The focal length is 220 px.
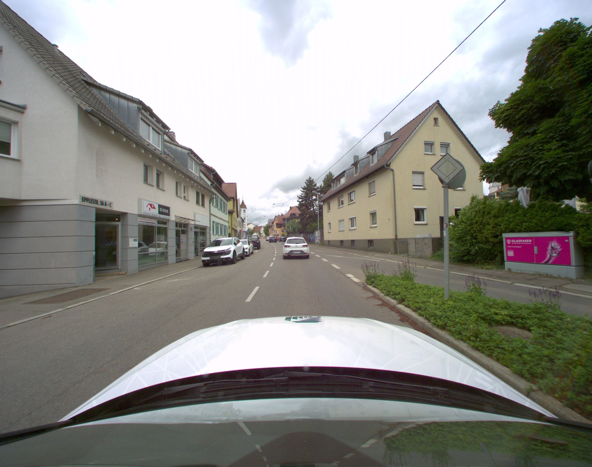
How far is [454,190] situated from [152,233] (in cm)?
2311

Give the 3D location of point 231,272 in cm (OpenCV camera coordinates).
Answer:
(-304, 175, 979)

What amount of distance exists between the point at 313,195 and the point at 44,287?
113 ft

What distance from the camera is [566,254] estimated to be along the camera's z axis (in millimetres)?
7323

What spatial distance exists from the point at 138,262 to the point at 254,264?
18.6 feet

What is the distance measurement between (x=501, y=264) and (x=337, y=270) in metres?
7.13

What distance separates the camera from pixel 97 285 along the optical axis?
7999 millimetres

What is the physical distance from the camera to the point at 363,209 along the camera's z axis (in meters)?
21.6

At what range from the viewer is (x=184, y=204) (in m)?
16.3

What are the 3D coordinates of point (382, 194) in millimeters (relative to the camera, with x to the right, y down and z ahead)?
(6891, -3103, 18466)

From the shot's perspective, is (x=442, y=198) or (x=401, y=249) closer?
(x=401, y=249)

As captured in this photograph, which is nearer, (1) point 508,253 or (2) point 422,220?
(1) point 508,253

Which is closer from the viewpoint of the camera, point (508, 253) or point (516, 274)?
point (516, 274)

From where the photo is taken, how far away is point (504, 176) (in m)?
9.59

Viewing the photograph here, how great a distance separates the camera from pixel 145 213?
11.4m

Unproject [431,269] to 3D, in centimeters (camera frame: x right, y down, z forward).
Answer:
(612, 172, 1032)

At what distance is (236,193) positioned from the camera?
4541 cm

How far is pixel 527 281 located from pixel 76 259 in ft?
50.4

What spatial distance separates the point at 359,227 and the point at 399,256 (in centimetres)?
735

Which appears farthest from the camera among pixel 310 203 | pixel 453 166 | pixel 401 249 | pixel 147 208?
pixel 310 203

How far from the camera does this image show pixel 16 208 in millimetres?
7862

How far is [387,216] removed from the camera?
17.7 m

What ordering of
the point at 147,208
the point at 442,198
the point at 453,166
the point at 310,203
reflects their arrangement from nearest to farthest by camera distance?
the point at 453,166, the point at 147,208, the point at 442,198, the point at 310,203
